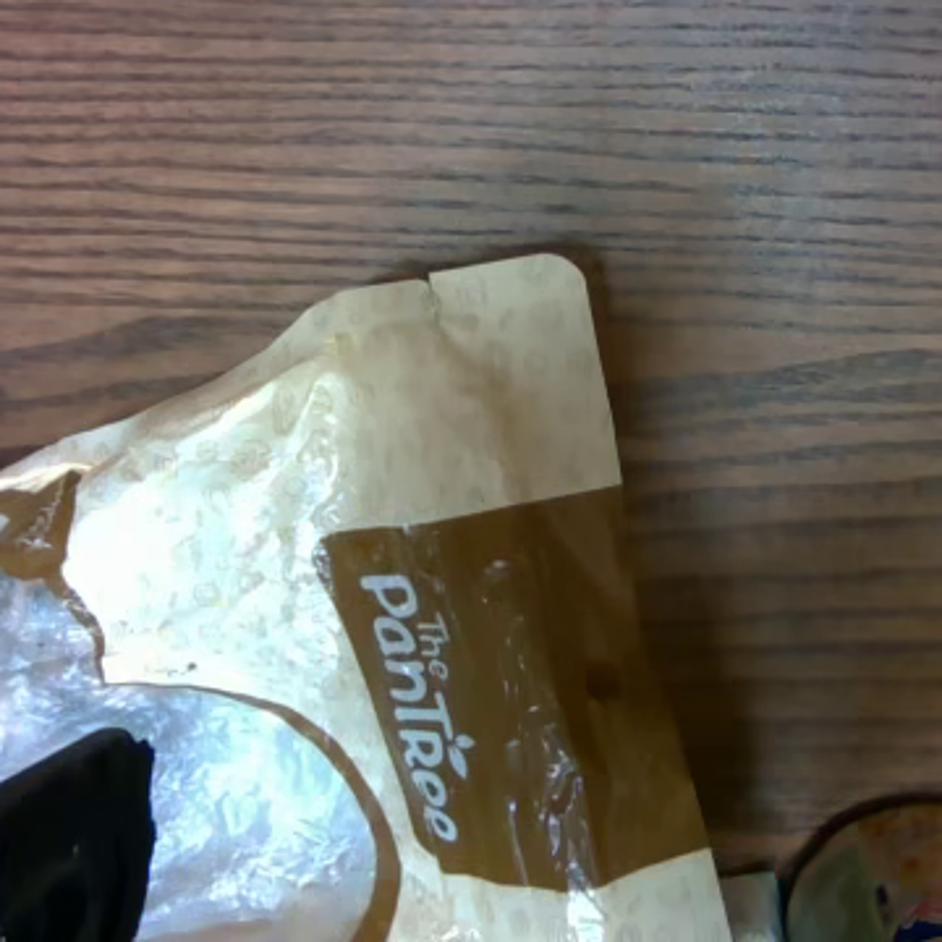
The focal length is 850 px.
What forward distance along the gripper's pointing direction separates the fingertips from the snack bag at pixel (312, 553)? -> 2.5 inches
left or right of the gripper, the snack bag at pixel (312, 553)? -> left
